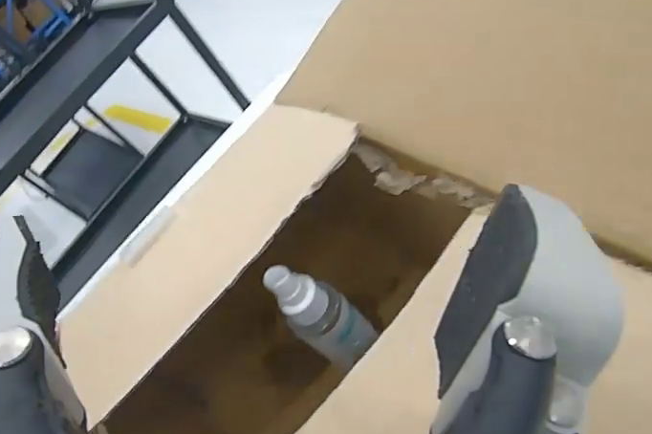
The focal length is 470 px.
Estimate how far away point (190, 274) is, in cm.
27.5
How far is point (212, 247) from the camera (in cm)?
28.1
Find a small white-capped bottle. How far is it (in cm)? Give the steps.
Pixel: (319, 319)
Endpoints: (296, 335), (335, 288)
Apparent span = √((335 - 296)² + (335 - 288)²) = 61 px
Actual span ≈ 3.4 cm
Depth = focal length · actual span / apparent span = 470 · 3.4 / 61 = 26.2 cm
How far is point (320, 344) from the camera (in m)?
0.275
